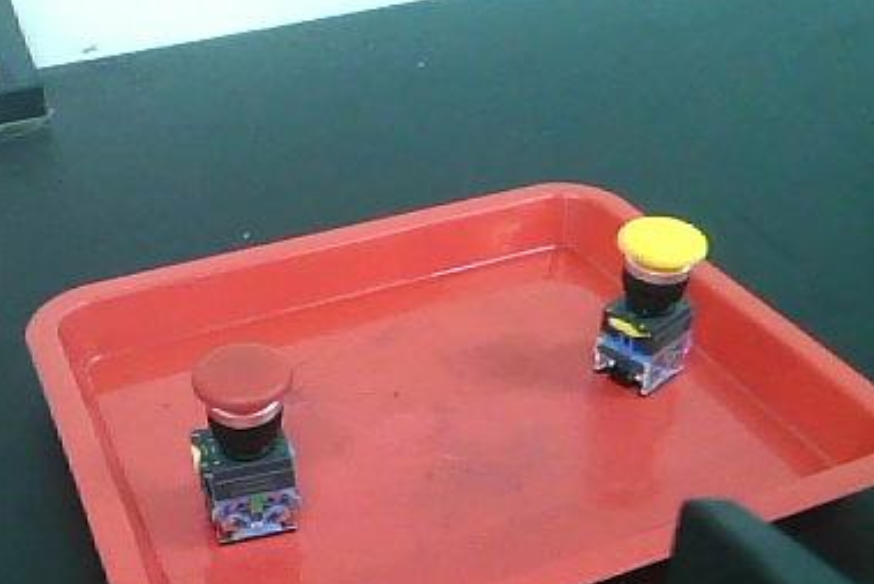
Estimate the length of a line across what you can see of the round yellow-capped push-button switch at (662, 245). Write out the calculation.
Physical size ≈ 3.8 cm
Opposite edges: (619, 245), (706, 245)
Size in pixels = 706 − 619 = 87 px
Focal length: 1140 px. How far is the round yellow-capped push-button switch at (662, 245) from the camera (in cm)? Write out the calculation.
Depth = focal length × physical size / size in pixels = 1140 × 3.8 / 87 = 49.8 cm
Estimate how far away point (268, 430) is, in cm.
43.5
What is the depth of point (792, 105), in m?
0.81
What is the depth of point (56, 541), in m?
0.46
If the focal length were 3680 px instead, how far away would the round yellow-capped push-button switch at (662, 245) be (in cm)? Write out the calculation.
Depth = focal length × physical size / size in pixels = 3680 × 3.8 / 87 = 160.7 cm
